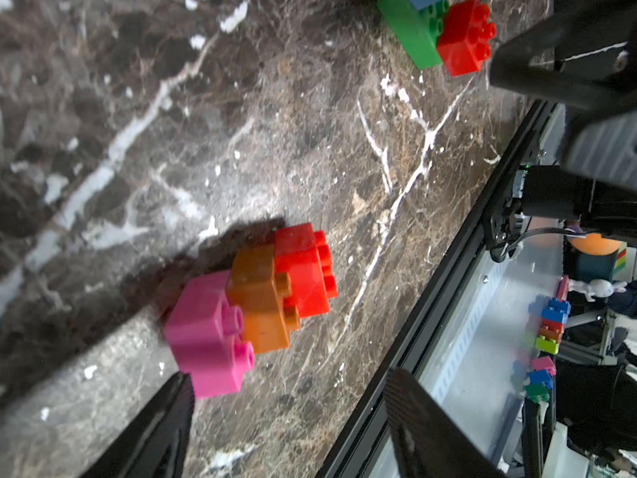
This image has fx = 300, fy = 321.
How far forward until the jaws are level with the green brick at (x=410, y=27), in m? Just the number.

0.166

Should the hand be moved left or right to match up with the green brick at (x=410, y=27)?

right

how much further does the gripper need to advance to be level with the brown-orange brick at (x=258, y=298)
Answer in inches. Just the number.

1.1

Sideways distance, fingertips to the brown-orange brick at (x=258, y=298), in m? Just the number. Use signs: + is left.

+0.011

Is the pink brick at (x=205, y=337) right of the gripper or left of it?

left

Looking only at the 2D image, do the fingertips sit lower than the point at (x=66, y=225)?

yes

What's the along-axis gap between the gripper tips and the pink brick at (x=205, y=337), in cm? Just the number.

1.1

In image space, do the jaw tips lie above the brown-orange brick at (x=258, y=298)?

no

